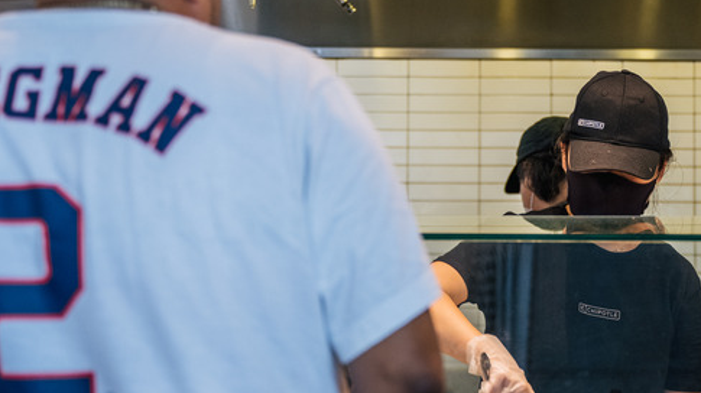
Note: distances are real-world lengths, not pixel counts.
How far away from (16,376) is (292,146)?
28cm

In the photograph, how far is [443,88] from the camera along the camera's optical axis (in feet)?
15.0

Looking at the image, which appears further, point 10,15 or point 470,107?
point 470,107

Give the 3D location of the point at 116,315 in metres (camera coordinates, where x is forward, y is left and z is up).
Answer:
(0.96, 0.18, -0.09)

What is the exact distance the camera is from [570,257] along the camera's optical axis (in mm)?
1885

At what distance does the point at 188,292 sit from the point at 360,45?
362 cm

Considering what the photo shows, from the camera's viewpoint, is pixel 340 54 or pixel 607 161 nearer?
pixel 607 161

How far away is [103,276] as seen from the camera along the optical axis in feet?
3.17

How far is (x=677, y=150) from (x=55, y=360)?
384 centimetres

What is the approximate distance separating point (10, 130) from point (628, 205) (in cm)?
150

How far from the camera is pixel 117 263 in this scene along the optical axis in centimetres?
97

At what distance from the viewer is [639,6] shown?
13.0 feet

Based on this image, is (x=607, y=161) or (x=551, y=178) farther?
(x=551, y=178)

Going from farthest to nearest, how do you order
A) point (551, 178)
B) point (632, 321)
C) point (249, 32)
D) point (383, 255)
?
point (249, 32), point (551, 178), point (632, 321), point (383, 255)

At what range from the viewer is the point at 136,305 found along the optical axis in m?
0.97

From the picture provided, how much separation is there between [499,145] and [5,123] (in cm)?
368

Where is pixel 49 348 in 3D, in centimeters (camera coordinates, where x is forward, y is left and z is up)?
(98, 24, -12)

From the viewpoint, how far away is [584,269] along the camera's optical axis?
1.89m

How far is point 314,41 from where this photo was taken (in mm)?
4407

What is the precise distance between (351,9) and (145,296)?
2.78 meters

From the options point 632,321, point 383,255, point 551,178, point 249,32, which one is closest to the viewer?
point 383,255

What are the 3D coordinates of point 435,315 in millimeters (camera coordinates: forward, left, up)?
(1932, -137, -191)

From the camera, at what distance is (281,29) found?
4.30 m
